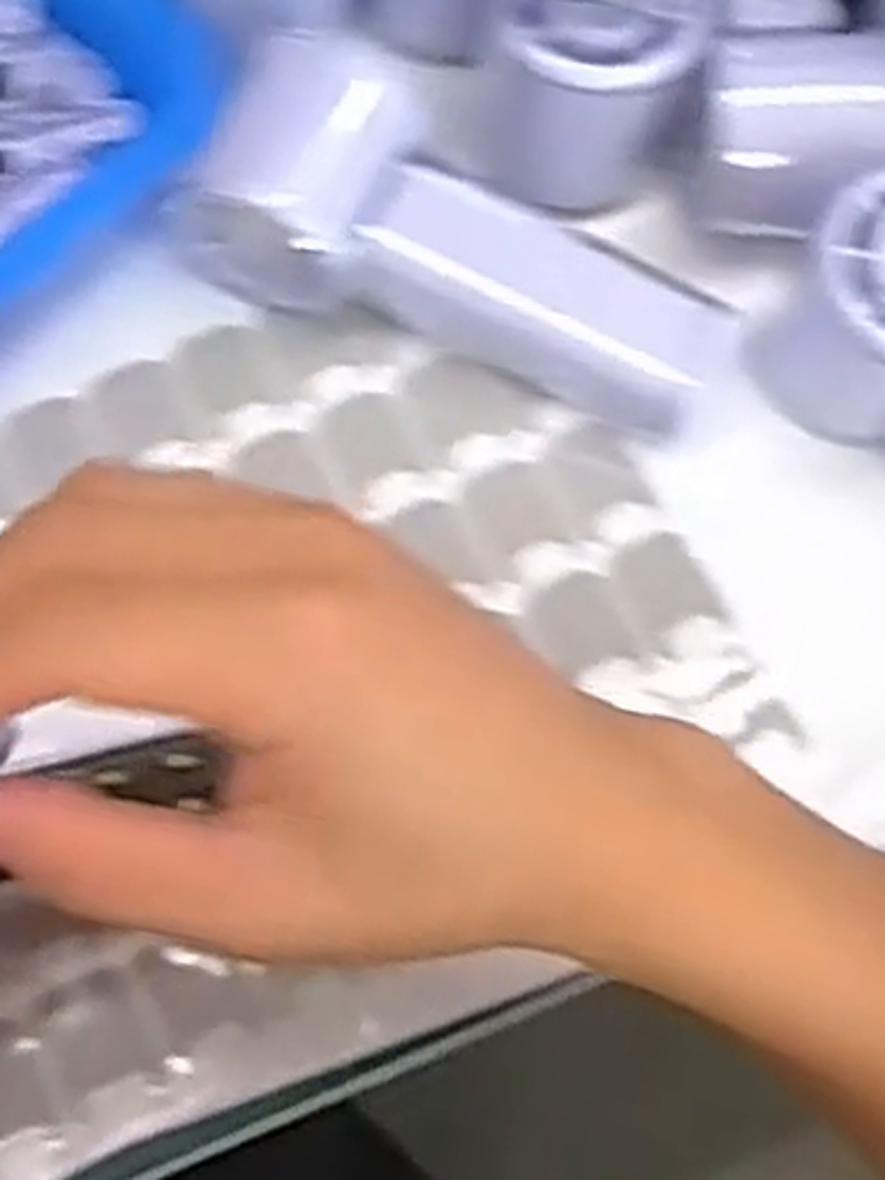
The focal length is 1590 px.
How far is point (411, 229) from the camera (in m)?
0.422
